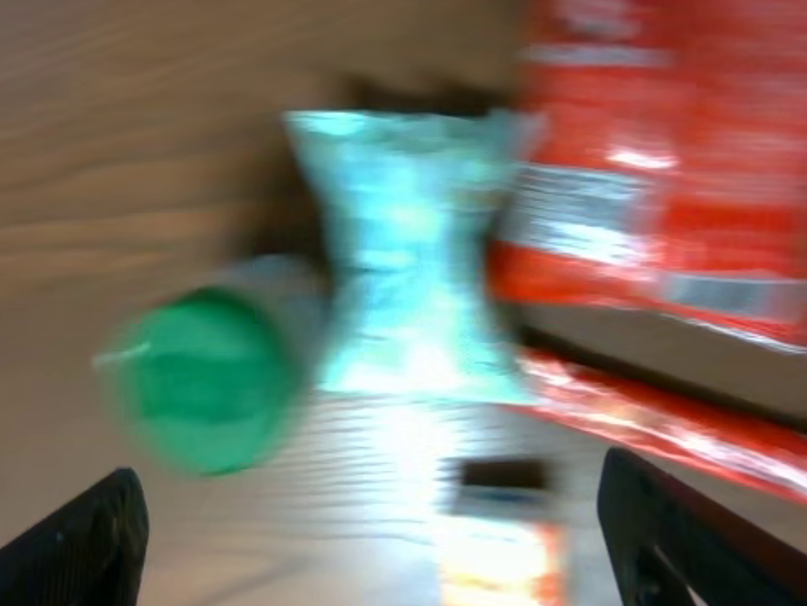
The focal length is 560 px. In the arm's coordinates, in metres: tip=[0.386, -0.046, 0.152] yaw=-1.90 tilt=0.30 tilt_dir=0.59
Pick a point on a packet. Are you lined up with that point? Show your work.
Packet: at (407, 172)
Spot straight below the gripper: (440, 313)
Error right in the picture ≈ -0.014 m
Error up in the picture ≈ 0.052 m
Picture right, in the arm's axes = (cos(yaw), sin(yaw)) = (cos(-1.90), sin(-1.90)) = (-0.323, -0.946)
Picture up, in the arm's axes = (-sin(yaw), cos(yaw)) = (0.946, -0.323)
Move = error right * picture right + error up * picture up = -0.014 * (-0.323, -0.946) + 0.052 * (0.946, -0.323) = (0.054, -0.004) m
Goal = tip + move = (0.386, -0.046) + (0.054, -0.004) = (0.440, -0.050) m
Distance to move = sqrt(0.054^2 + (-0.004)^2) = 0.054 m
Lined up (within 0.02 m)? 0.054 >= 0.02, so no
